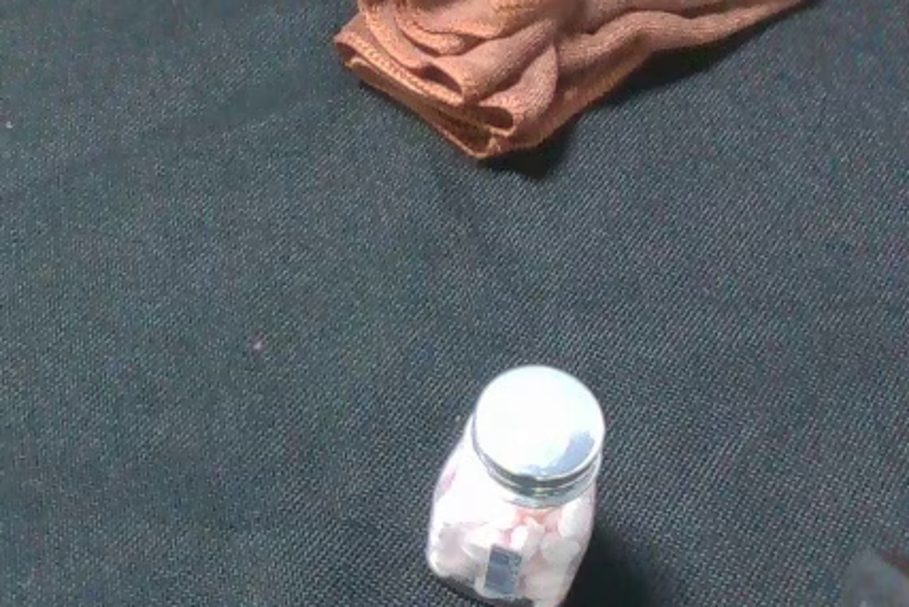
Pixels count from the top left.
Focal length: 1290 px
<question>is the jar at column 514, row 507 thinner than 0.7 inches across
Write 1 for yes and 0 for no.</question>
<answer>0</answer>
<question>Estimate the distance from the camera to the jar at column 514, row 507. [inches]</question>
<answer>12.2</answer>
